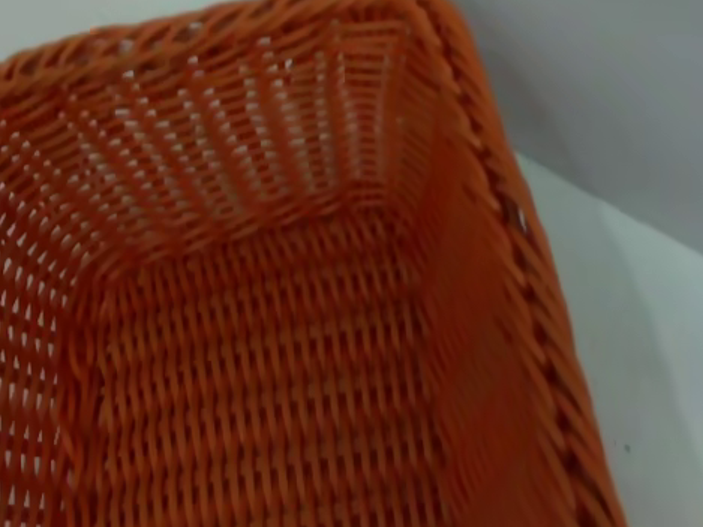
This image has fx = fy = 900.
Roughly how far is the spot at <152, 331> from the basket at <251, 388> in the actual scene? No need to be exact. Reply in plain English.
2 inches or so.

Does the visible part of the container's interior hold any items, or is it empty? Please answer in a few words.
It appears empty.

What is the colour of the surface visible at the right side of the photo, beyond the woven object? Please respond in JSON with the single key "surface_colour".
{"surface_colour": "white"}

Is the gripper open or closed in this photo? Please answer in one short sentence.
The state of the gripper cannot be determined, as no gripper is visible in the photo.

